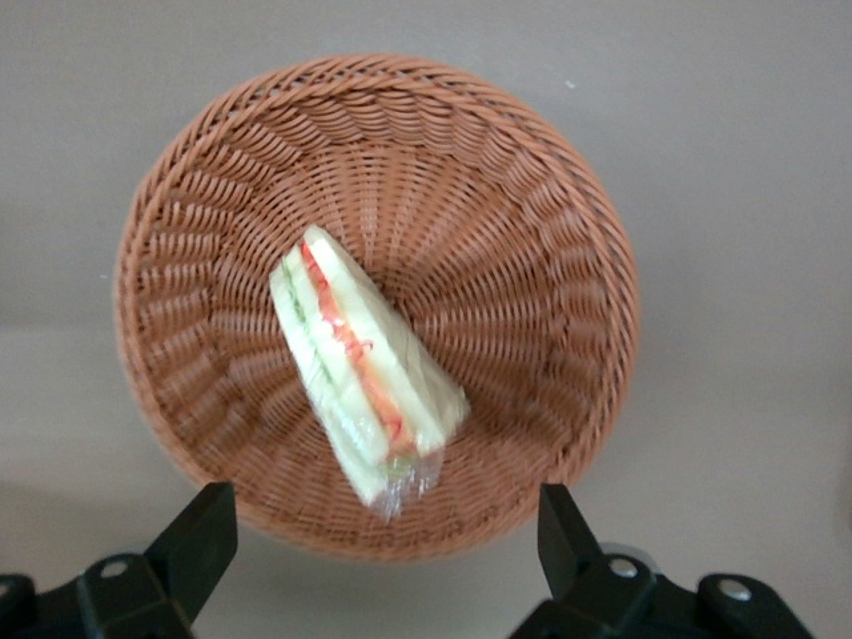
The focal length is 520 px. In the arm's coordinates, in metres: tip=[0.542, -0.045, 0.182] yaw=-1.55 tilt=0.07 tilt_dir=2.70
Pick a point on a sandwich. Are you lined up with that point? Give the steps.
Sandwich: pixel (360, 360)
Spot straight below the gripper: (406, 405)
Gap right in the image ≈ -0.024 m
Gap up in the image ≈ 0.015 m
Image right, in the arm's axes = (cos(yaw), sin(yaw)) = (cos(-1.55), sin(-1.55)) = (0.021, -1.000)
Image up, in the arm's axes = (-sin(yaw), cos(yaw)) = (1.000, 0.021)
Move = gap right * image right + gap up * image up = -0.024 * (0.021, -1.000) + 0.015 * (1.000, 0.021) = (0.014, 0.024) m
New position = tip + move = (0.542, -0.045) + (0.014, 0.024) = (0.556, -0.021) m
Distance to move = sqrt(0.014^2 + 0.024^2) = 0.028 m
Lined up (within 0.02 m)? 0.028 >= 0.02, so no
